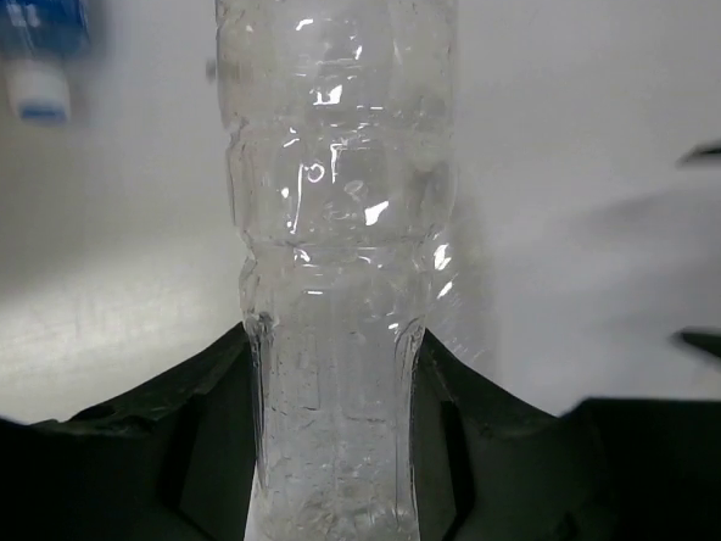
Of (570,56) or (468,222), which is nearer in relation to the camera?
(468,222)

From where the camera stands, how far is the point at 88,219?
300 mm

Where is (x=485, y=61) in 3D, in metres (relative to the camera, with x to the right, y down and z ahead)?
(0.098, -0.163, 0.375)

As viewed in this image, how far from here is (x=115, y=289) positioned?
0.30 m

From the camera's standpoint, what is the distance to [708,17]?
43.1 centimetres

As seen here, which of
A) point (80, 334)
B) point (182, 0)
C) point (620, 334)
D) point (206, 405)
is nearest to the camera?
point (206, 405)

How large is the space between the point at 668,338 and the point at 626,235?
9.1 centimetres

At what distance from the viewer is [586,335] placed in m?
0.37

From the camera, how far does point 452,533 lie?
77 millimetres

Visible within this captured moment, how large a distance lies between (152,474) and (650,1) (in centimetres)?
52.3

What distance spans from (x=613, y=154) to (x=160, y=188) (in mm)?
351

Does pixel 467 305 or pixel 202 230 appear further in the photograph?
pixel 467 305

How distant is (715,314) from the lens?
1.320ft

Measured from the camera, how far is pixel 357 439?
134 mm

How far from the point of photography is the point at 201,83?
32.4cm

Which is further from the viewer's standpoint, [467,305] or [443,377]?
[467,305]

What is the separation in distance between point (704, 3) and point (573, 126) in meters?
0.19

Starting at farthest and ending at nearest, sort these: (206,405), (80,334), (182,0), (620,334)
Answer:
1. (620,334)
2. (182,0)
3. (80,334)
4. (206,405)

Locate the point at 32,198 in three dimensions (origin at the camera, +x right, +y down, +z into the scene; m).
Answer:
(-0.204, -0.045, 0.293)

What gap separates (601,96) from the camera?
39.7cm

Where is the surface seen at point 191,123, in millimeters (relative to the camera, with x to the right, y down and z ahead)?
(-113, -98, 320)

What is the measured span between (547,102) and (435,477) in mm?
365

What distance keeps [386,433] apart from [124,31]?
319 mm
